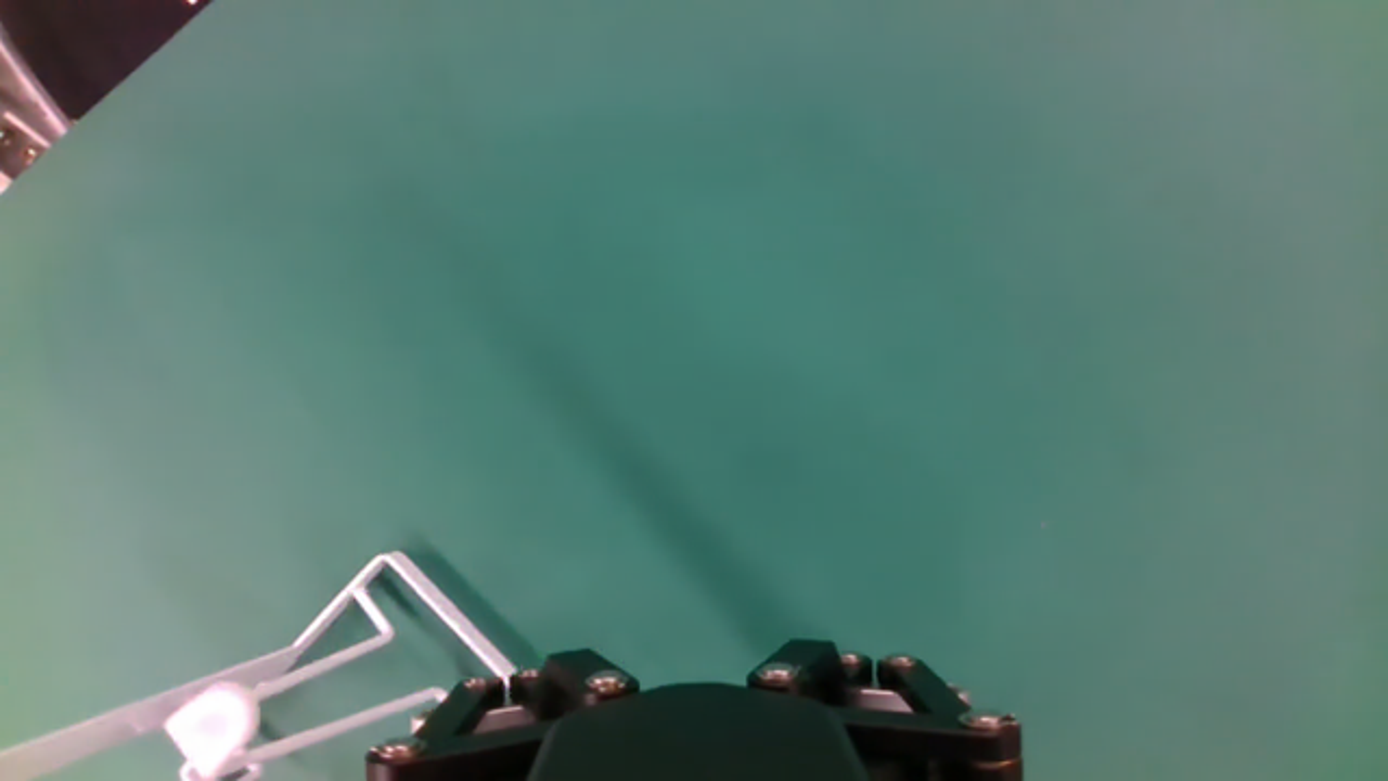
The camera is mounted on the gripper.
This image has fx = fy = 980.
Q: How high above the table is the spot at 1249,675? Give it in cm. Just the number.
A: 0.0
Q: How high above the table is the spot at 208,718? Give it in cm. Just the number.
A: 16.3
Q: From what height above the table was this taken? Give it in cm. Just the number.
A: 41.4
